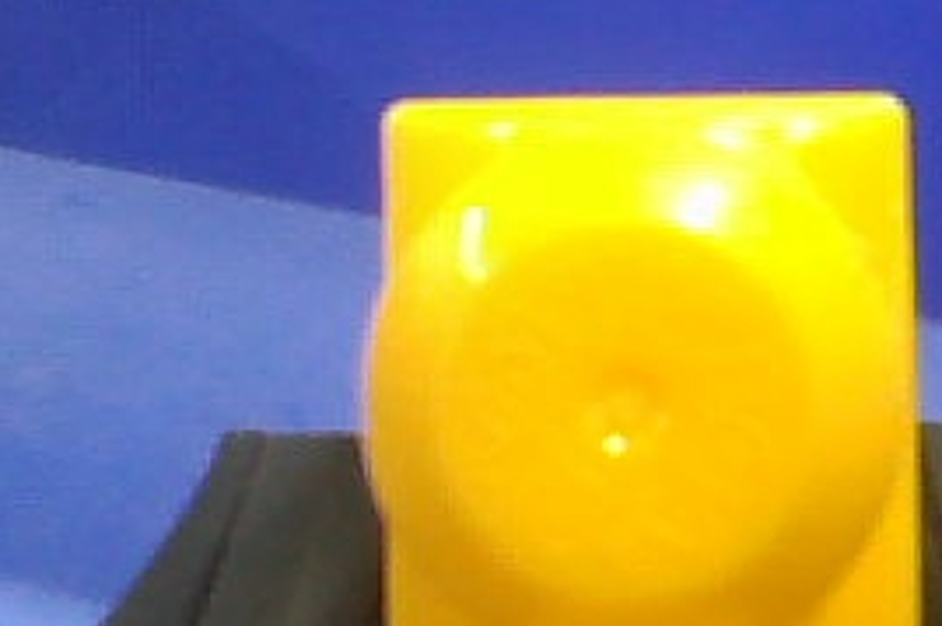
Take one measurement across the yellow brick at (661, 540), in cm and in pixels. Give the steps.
Physical size ≈ 2.9 cm
Edges: (384, 543), (919, 539)
Size in the image = √((919 − 384)² + (543 − 539)²) = 535 px
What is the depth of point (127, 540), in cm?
49.0
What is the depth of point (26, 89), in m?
0.65
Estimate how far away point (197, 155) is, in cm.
63.7
